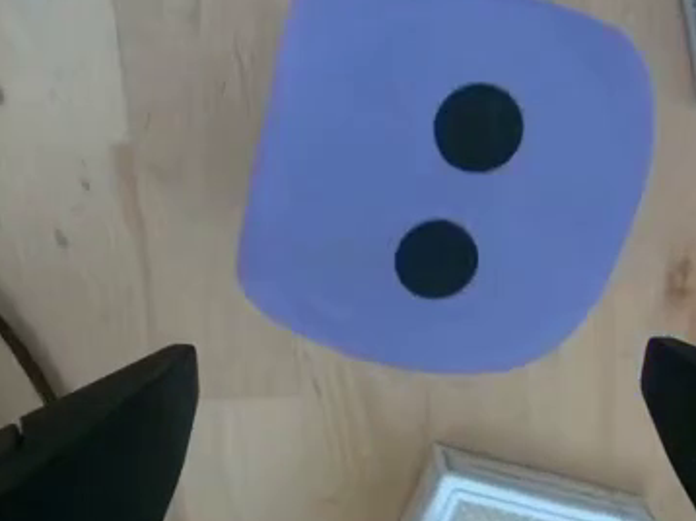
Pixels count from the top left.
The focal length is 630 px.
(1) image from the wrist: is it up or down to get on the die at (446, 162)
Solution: Move up in the image.
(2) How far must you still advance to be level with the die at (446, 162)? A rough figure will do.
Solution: 2 centimeters in the pointing direction.
